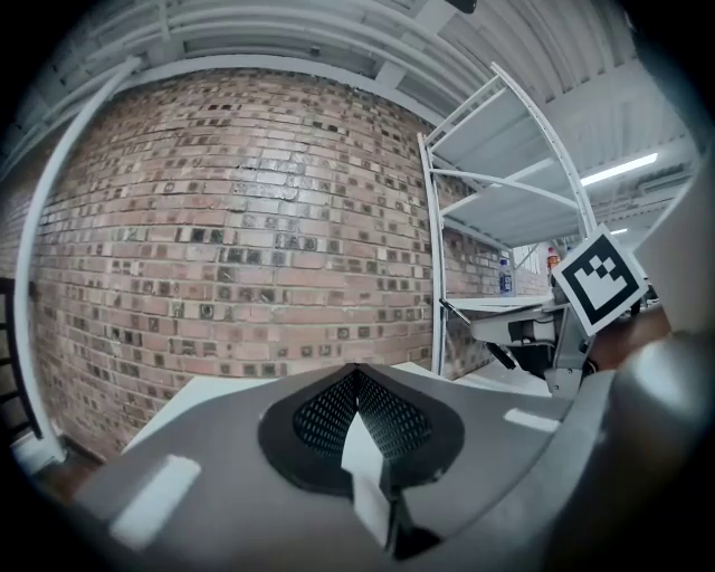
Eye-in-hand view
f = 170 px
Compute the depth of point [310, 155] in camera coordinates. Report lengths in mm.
Roughly 584 millimeters.
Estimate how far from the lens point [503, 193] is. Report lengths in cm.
I'd estimate 51.4 centimeters.
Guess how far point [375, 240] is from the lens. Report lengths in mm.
Point [375, 240] sits about 662 millimeters away.
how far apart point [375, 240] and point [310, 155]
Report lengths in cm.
I get 45.2 centimeters.
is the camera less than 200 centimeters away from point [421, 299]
Yes.
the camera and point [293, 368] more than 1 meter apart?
No.
